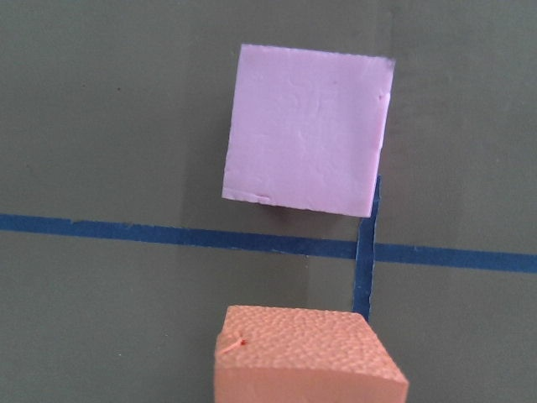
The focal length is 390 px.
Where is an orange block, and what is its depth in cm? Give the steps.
Pixel: (305, 352)
Edges: (215, 354), (388, 354)
Size in pixels = 388 - 215 = 173 px
Real size ~ 5.2 cm
Distance from the camera = focal length * real size / size in pixels = 390 * 5.2 / 173 = 11.7 cm
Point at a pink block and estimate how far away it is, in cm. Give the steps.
Pixel: (305, 129)
Edges: (298, 208), (318, 52)
Size in pixels = sqrt((318 - 298)**2 + (208 - 52)**2) = 157 px
Real size ~ 5.7 cm
Distance from the camera = focal length * real size / size in pixels = 390 * 5.7 / 157 = 14.2 cm
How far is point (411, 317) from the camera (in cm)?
19.7
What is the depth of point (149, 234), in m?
0.208
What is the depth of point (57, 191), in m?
0.213
